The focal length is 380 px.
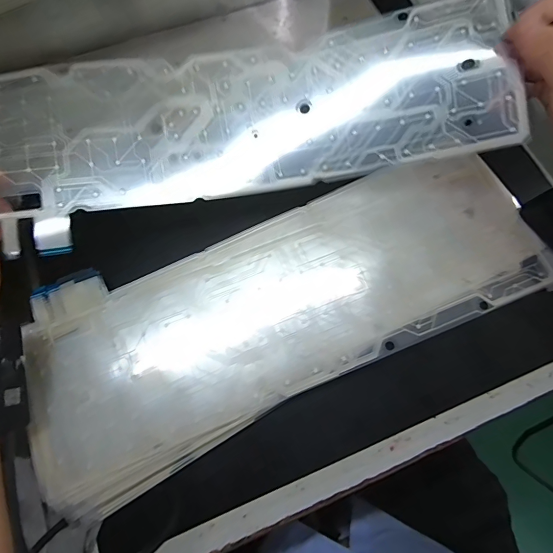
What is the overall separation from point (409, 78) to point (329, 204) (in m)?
0.118

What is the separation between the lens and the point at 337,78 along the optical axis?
1.015 feet

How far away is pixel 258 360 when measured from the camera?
0.998 feet

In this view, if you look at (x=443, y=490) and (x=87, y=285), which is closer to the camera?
(x=87, y=285)

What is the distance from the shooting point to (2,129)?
0.271 m

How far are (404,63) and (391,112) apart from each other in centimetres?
3.8

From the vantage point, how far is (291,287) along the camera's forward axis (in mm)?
321

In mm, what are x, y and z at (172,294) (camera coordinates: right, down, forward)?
(-87, 14, 318)

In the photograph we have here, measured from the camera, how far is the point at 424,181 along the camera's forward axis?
351 mm

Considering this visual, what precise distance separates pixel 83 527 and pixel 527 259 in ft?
1.334

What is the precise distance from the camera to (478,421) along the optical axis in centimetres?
31.7

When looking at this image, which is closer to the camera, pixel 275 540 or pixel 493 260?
pixel 493 260

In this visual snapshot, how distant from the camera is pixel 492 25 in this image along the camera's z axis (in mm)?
284

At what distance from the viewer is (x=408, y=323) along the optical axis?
1.037ft

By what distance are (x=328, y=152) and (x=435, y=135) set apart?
84 millimetres

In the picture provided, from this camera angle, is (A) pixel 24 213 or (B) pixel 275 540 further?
(B) pixel 275 540

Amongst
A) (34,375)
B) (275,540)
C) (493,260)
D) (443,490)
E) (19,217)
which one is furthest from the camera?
(443,490)

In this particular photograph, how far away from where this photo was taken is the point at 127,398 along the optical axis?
29.4cm

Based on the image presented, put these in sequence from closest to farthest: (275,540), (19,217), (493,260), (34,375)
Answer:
(19,217)
(34,375)
(493,260)
(275,540)

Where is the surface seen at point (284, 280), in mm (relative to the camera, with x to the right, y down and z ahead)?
(6, 3, 321)

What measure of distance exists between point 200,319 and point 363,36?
26.7 centimetres

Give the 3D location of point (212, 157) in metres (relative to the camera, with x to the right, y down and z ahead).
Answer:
(-0.053, -0.099, 0.308)

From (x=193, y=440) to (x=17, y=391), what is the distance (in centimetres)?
12.6
